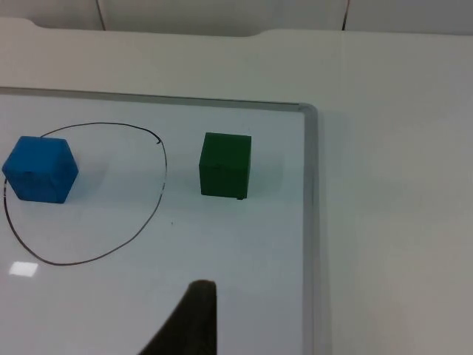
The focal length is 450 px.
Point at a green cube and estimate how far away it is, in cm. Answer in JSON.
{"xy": [225, 165], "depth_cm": 44.9}
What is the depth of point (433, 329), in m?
0.39
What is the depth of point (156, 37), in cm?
71.4
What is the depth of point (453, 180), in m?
0.51
